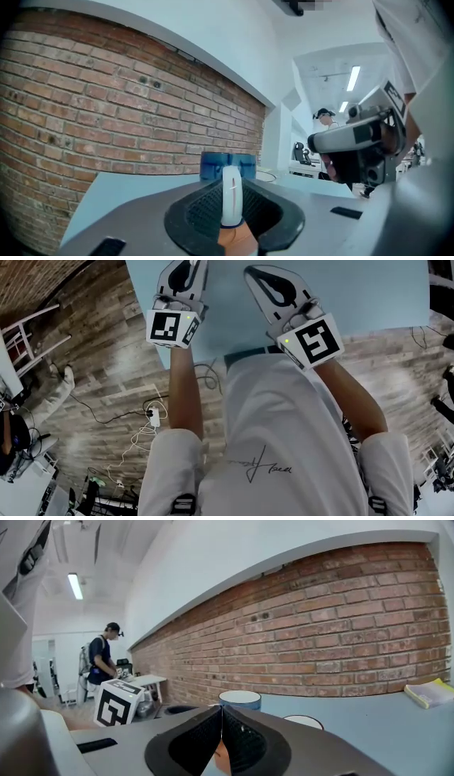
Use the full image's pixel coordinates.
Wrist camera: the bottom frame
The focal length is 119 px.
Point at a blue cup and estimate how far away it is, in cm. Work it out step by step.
Pixel: (239, 700)
Edge pixels: (218, 696), (261, 702)
Apparent span = √((261 - 218)² + (702 - 696)²) = 43 px
Actual span ≈ 7.3 cm
Distance from the camera = focal length × actual span / apparent span = 119 × 7.3 / 43 = 20.2 cm
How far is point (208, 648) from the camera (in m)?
0.92
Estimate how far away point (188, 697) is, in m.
1.18
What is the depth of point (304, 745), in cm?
4.4
